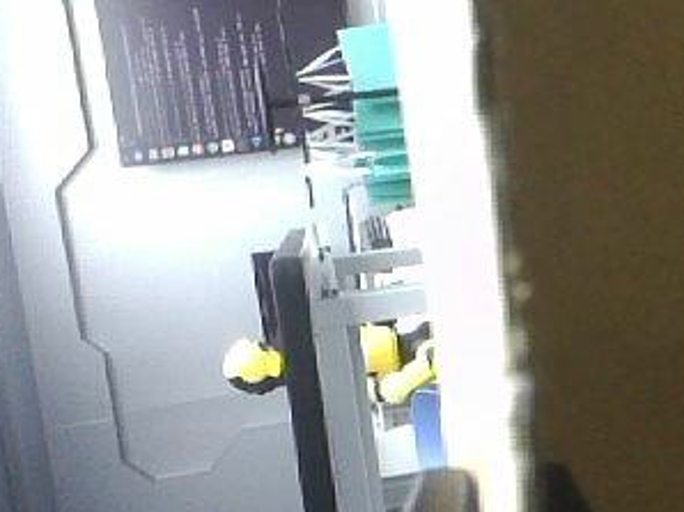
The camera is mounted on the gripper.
please estimate depth for the surface at x=79, y=451
roughly 4.7 m

How far do you reckon the surface at x=79, y=451 is from the surface at x=320, y=494?
roughly 3.3 m

Find the depth of the surface at x=297, y=363.
roughly 1.6 m

